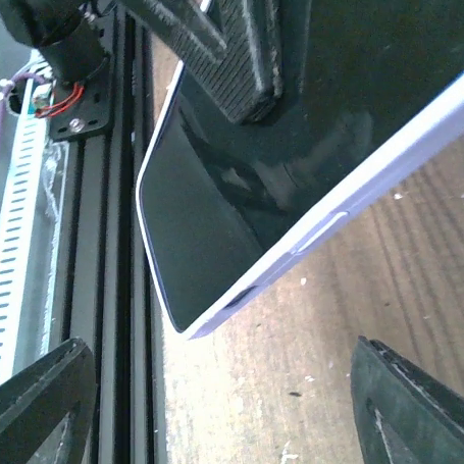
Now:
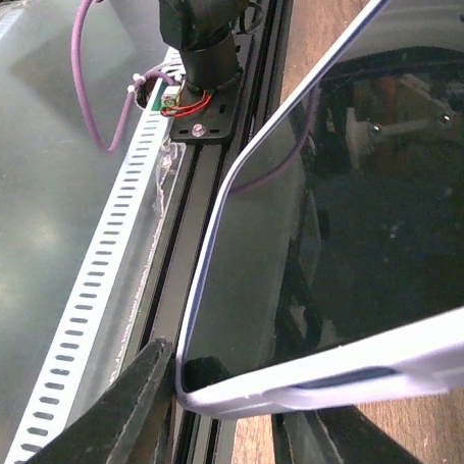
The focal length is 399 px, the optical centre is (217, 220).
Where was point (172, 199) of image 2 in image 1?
[65, 200]
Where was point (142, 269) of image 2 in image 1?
[47, 278]
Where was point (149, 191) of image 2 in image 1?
[40, 198]
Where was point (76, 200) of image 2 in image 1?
out of view
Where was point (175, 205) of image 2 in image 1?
[69, 205]
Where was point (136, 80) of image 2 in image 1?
[4, 86]
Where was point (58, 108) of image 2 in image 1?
out of view
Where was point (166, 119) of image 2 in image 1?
[43, 121]
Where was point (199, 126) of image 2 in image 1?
[76, 121]
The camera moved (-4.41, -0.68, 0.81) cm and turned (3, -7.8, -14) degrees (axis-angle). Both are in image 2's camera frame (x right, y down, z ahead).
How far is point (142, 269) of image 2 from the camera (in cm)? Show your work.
Match in image 1: (47, 278)
Lens distortion: small
Corrected for the turn = (47, 278) rotated by (-3, 7.8, 14) degrees = (96, 261)
Shift in x = 96 − 142 = -46 px
Pixels from centre = 96 − 217 = -121 px
Depth = (focal length × move right − pixels from centre × move ahead) / shift = (399 × (-4.41) − (-121) × 0.81) / (-46) = (-1759.59 − (-98.01)) / (-46) = -1661.58 / (-46) = 36.1 cm
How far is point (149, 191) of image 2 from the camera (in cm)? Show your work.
Match in image 1: (40, 198)
Lens distortion: small
Corrected for the turn = (40, 198) rotated by (-3, 7.8, 14) degrees = (109, 186)
Shift in x = 109 − 149 = -40 px
Pixels from centre = 109 − 217 = -108 px
Depth = (focal length × move right − pixels from centre × move ahead) / shift = (399 × (-4.41) − (-108) × 0.81) / (-40) = (-1759.59 − (-87.48)) / (-40) = -1672.11 / (-40) = 41.8 cm
